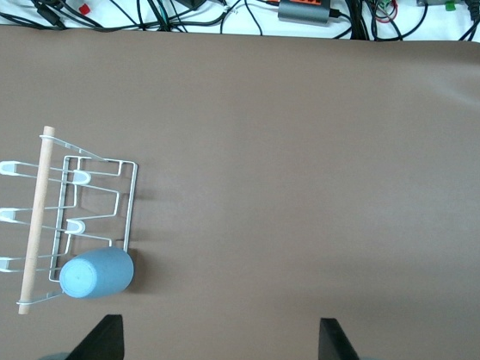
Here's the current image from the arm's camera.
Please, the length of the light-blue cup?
I make the light-blue cup about 11.5 cm.

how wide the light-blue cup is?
About 6.5 cm.

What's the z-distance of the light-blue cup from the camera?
I'd say 44.9 cm.

